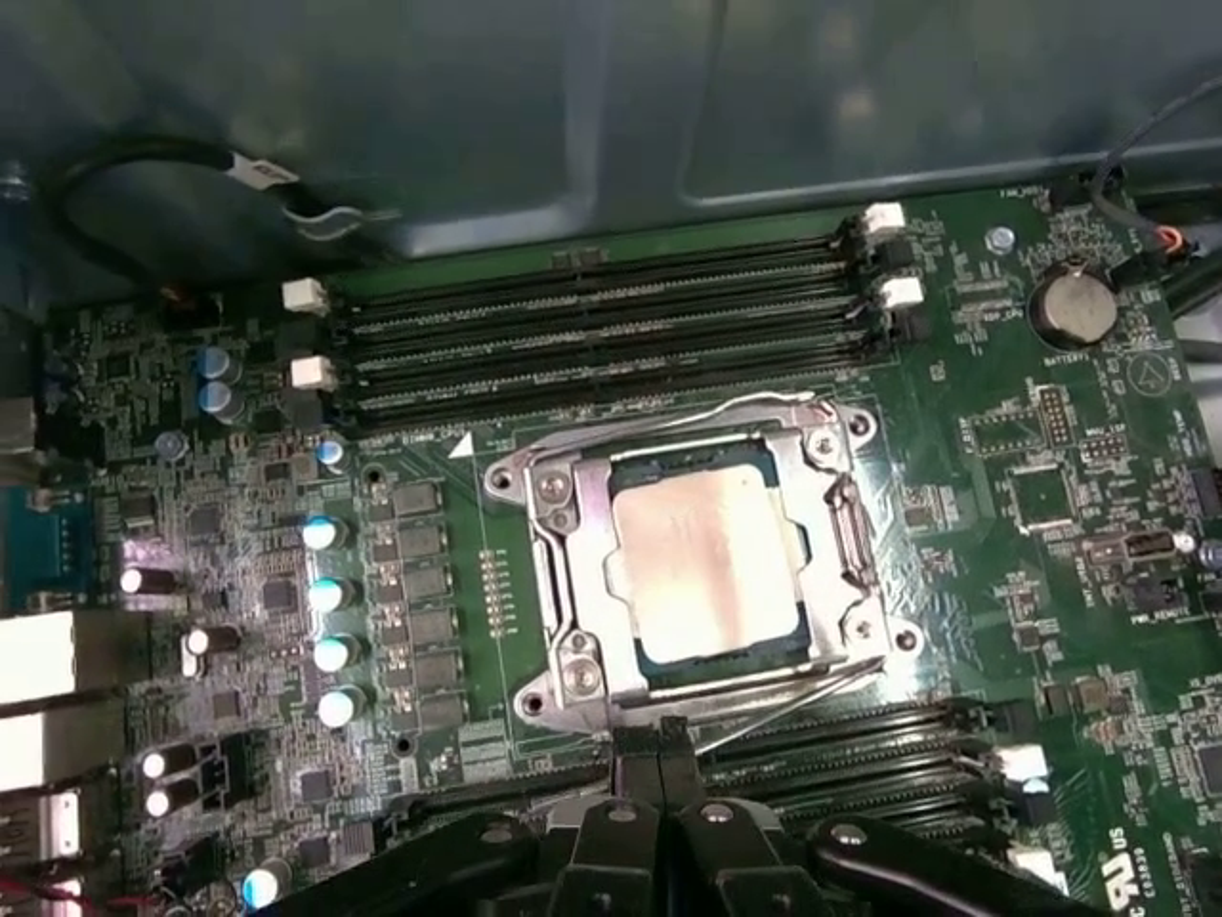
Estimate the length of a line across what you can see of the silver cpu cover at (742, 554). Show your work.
Physical span ≈ 8.3 cm
Edges: (539, 583), (870, 537)
Span in pixels = √((870 - 539)² + (583 - 537)²) = 334 px
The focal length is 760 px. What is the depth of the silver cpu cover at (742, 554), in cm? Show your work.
Distance from the camera = focal length · physical span / span in pixels = 760 · 8.3 / 334 = 18.9 cm
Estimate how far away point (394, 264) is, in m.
0.202
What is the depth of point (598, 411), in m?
0.198
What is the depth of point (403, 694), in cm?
18.2
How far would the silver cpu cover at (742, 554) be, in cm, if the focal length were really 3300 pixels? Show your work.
Distance from the camera = focal length · physical span / span in pixels = 3300 · 8.3 / 334 = 82.0 cm
